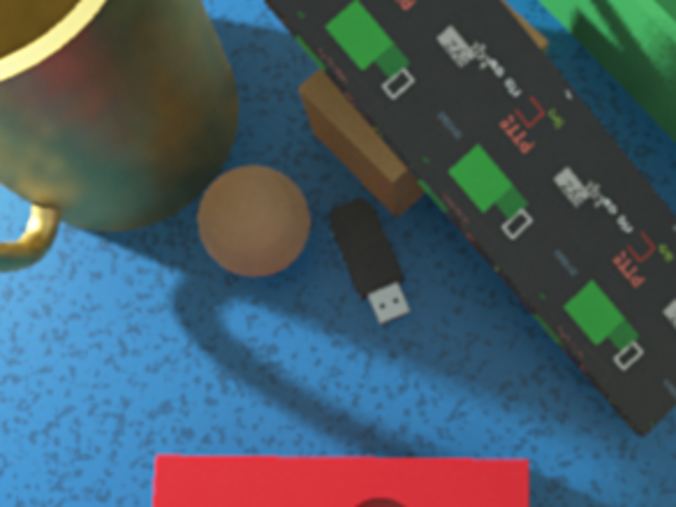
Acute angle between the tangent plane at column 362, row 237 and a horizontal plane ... 0°
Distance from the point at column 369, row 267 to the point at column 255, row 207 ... 5 cm
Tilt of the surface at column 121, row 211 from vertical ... 1°
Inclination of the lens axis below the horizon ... 74°
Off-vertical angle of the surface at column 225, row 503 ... 90°
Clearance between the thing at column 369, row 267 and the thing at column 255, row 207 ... 1 cm
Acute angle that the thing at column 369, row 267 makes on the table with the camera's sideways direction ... 68°
